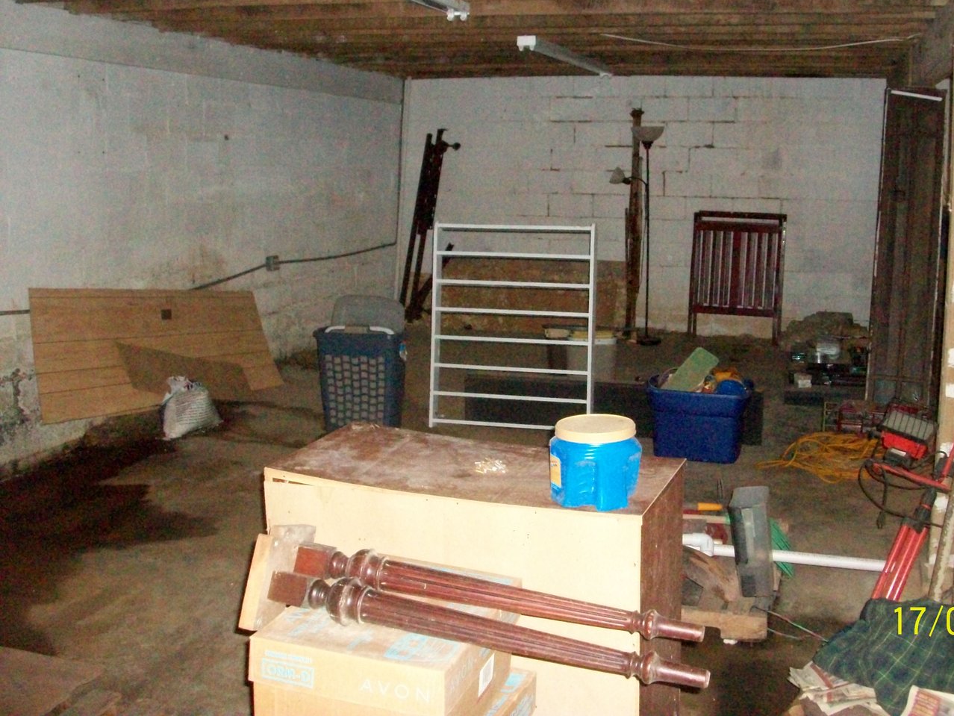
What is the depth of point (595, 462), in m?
1.901
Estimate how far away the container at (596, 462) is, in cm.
197.2
